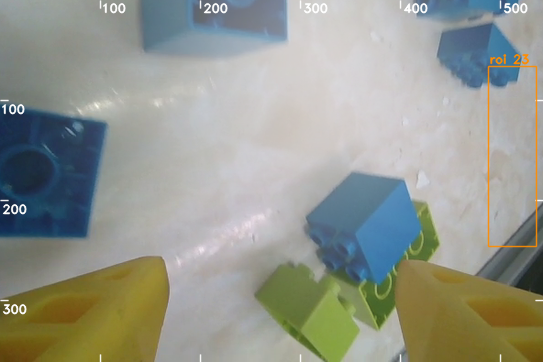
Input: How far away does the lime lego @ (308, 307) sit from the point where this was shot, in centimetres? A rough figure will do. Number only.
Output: 14
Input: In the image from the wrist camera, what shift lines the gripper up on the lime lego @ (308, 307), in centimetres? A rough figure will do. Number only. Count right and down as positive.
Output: [+1, +5]
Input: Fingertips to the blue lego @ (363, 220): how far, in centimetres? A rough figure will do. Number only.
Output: 7
